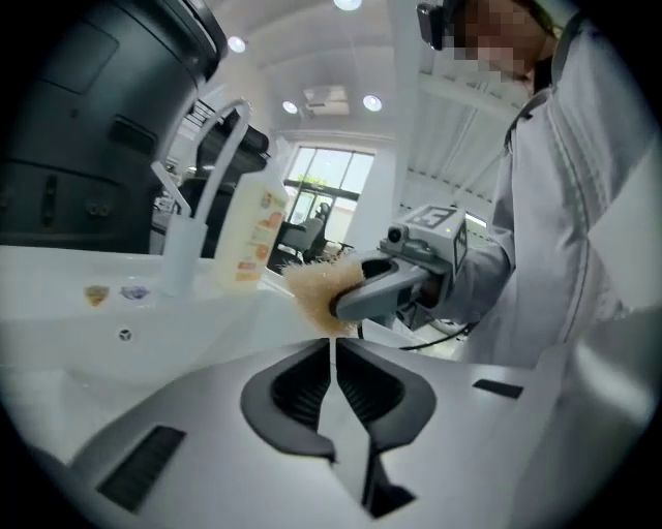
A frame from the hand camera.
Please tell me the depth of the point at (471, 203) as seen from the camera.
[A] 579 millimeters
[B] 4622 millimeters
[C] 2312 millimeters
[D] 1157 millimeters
[C]
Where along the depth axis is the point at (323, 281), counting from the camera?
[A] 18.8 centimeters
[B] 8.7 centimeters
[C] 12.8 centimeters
[C]
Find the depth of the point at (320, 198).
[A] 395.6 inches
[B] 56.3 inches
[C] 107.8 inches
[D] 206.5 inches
[D]
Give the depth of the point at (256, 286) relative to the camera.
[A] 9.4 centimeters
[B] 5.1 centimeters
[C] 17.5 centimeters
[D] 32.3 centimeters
[D]
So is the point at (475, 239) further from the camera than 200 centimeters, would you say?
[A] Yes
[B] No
[A]
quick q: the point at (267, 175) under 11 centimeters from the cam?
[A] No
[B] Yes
[A]
